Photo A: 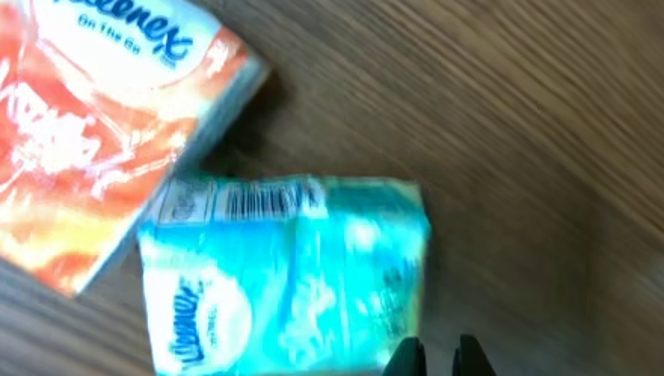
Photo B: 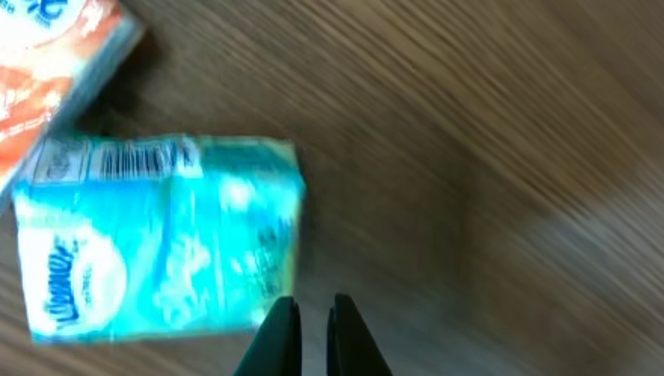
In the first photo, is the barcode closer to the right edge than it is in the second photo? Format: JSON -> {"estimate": "yes"}
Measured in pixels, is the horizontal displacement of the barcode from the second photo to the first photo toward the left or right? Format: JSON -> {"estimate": "right"}
